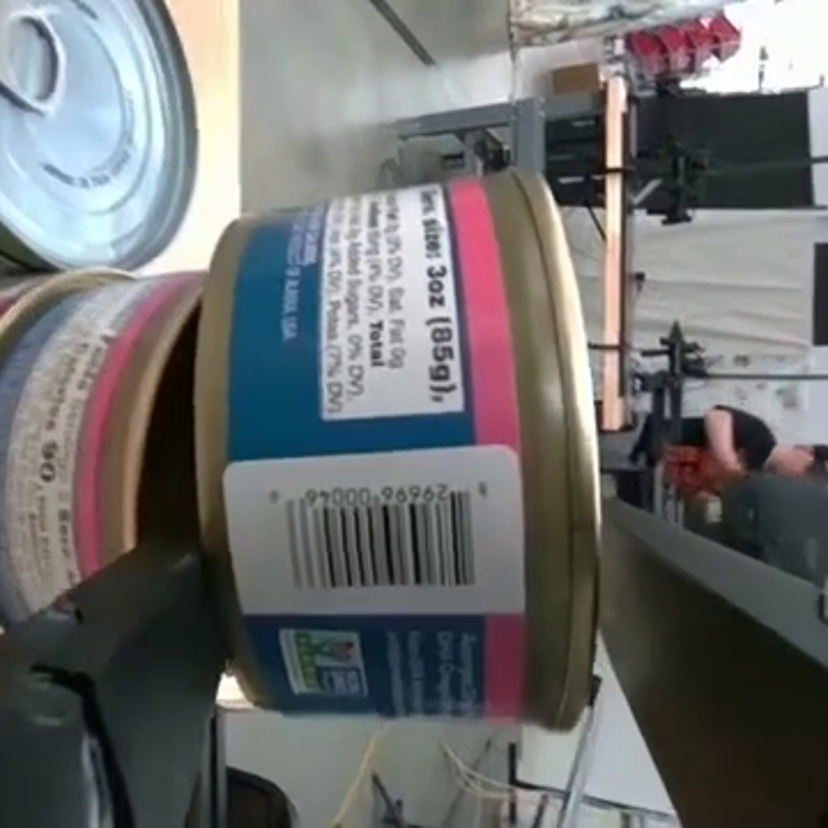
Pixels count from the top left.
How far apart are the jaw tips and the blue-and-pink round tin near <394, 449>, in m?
0.024 meters.
